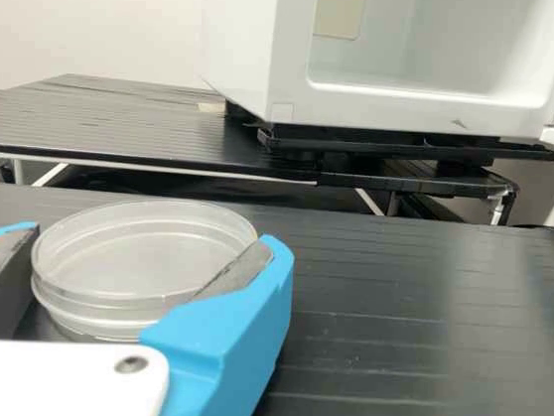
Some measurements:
distance camera to pixel (449, 65): 45.4 centimetres
depth to pixel (55, 172): 32.9 centimetres
nearest pick (pixel (543, 222), pixel (359, 152)): pixel (359, 152)
pixel (182, 185) observed depth: 33.0 centimetres
3D distance between pixel (543, 222) and pixel (327, 141): 21.5 centimetres
pixel (327, 141) depth estimate: 32.4 centimetres
